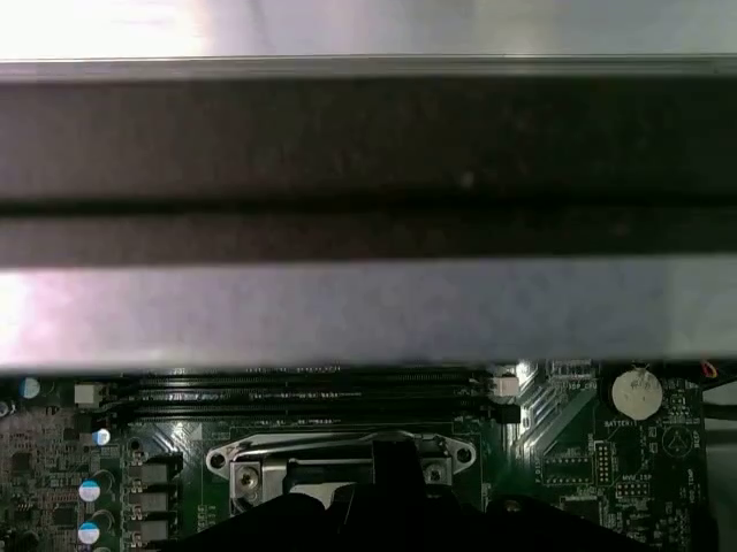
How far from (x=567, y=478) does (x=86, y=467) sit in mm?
185

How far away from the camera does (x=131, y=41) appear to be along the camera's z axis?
203 mm

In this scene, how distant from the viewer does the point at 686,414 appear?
17.8 cm

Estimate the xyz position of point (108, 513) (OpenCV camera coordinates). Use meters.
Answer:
(-0.099, 0.088, 0.171)

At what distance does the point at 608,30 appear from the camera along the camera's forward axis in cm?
20.7

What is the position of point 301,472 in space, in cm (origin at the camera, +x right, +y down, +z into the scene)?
(-2.5, 7.1, 16.8)

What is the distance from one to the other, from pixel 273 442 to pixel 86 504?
74 mm

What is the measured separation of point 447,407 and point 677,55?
0.19 metres

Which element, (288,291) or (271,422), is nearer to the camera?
(288,291)

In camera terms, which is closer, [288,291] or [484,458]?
[288,291]

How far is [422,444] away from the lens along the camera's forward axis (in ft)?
0.56

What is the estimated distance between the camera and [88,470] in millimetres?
172

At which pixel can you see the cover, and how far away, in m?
(272,474), 0.167 m

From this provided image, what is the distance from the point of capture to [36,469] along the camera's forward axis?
6.77 inches

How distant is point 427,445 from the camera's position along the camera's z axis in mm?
172

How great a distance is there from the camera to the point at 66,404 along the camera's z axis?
0.17 meters
